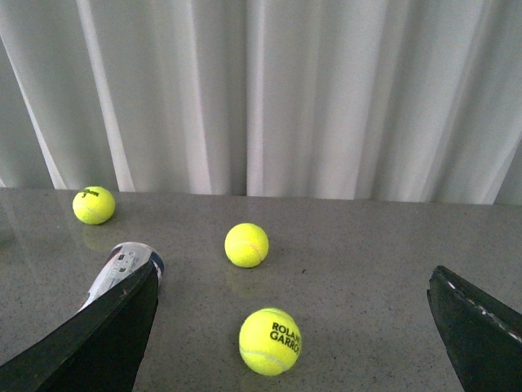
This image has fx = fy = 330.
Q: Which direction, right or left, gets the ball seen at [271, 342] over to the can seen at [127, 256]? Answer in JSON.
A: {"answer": "left"}
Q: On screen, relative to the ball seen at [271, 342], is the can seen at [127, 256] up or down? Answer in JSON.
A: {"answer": "up"}
